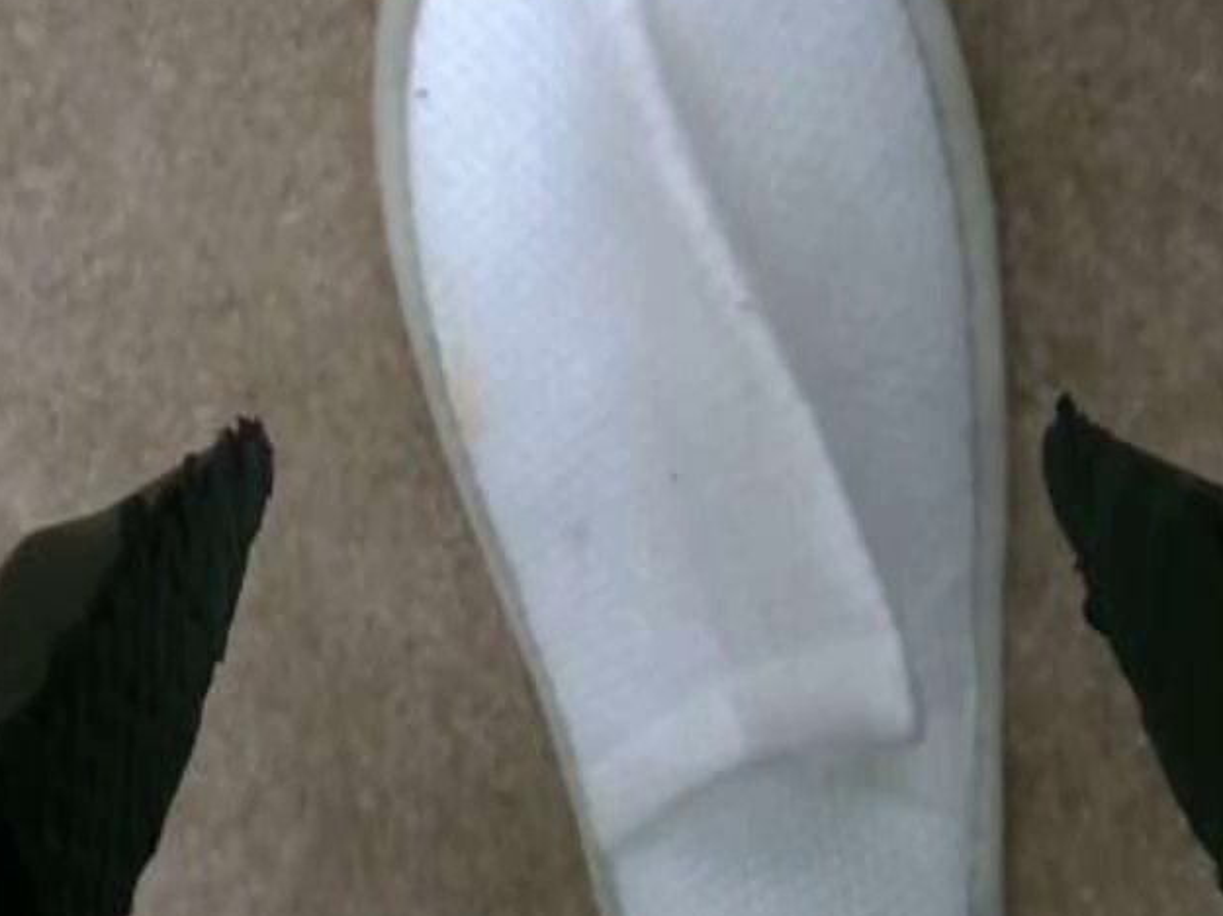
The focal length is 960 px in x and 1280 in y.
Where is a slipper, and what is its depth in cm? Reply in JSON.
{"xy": [703, 341], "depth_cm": 15.7}
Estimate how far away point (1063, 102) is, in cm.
18.0
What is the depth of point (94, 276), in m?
0.230
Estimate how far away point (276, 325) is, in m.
0.223
